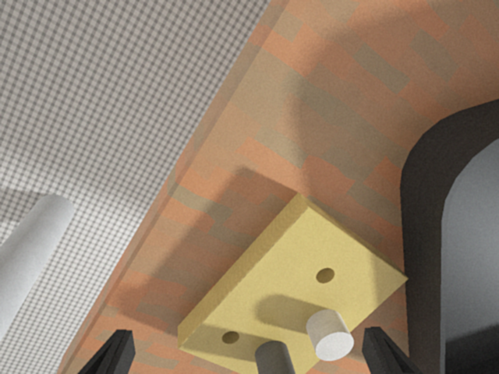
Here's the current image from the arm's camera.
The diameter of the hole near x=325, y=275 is 0.4 inches.
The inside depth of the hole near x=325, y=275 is 0.3 inches.
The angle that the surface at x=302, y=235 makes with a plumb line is 90°.
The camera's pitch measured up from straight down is 27°.
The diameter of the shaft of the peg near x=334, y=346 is 0.8 inches.
